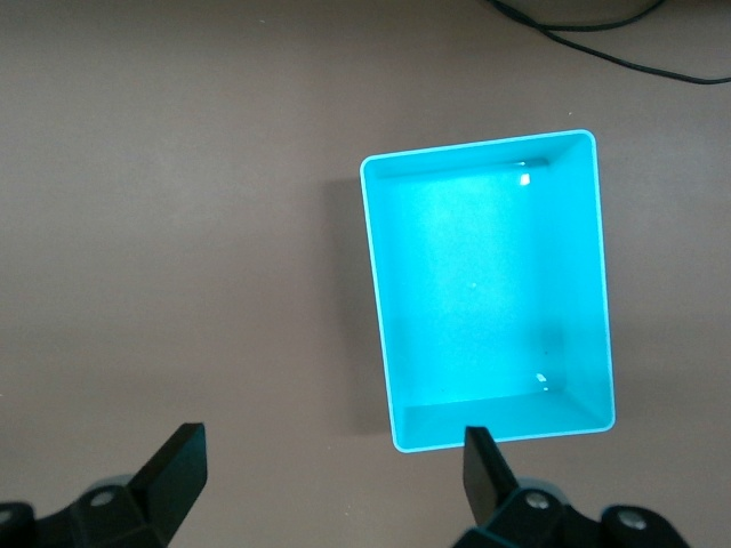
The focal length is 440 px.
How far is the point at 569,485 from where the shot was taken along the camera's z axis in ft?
1.91

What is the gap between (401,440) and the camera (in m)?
0.49

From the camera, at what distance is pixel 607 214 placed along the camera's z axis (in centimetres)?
54.7

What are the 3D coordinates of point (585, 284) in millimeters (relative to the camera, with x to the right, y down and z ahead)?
(240, 10, 487)

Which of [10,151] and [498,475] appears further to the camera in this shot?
[10,151]

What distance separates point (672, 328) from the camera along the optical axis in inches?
21.97

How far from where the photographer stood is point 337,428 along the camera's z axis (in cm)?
58.6

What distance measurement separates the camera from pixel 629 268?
0.55 meters

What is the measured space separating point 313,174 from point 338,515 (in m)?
0.46

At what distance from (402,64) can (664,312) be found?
452 mm

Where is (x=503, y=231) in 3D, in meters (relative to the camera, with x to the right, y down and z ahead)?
(0.168, -0.056, 0.552)

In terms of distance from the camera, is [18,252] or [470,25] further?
[18,252]

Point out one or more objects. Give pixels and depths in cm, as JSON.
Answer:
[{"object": "bin", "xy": [382, 297], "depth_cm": 49.3}]

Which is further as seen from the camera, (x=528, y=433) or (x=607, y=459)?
(x=607, y=459)

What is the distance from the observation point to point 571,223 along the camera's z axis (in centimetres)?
50.2

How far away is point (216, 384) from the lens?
58.5 centimetres

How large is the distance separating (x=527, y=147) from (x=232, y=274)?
386mm

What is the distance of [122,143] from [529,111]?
0.51 meters
